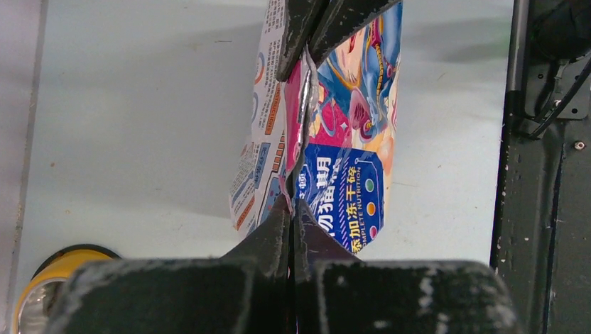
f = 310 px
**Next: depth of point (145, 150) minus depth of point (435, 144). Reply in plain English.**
0.070 m more distance.

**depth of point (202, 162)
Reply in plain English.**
Roughly 0.450 m.

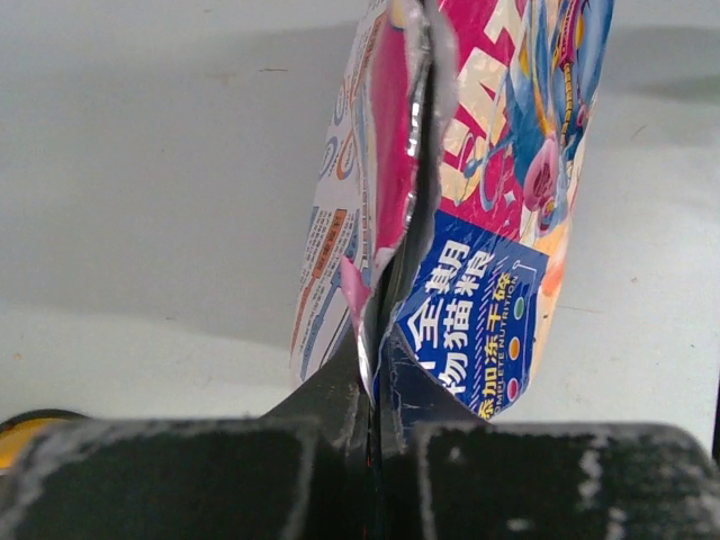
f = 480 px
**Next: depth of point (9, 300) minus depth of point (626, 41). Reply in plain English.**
0.107 m more distance.

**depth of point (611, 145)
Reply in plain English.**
Roughly 0.377 m.

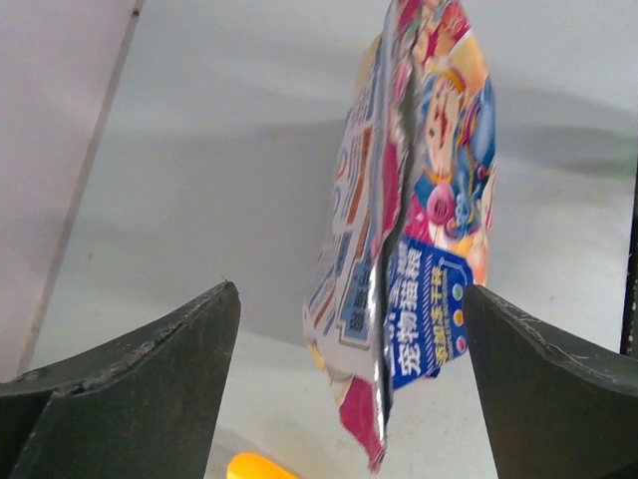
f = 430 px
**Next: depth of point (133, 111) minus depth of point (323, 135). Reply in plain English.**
0.093 m more distance.

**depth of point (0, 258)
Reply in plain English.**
Roughly 0.571 m.

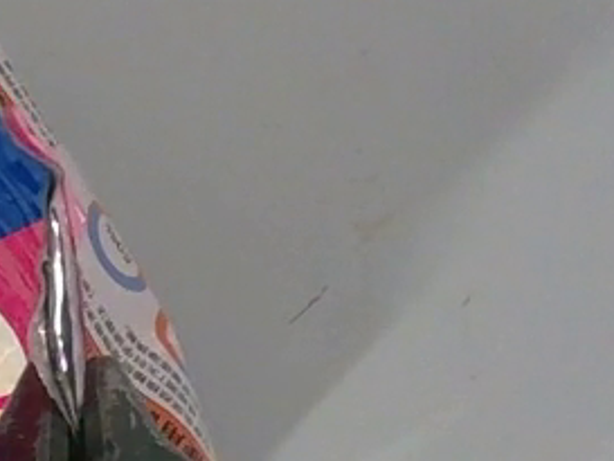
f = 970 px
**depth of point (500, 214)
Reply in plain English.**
Roughly 0.514 m.

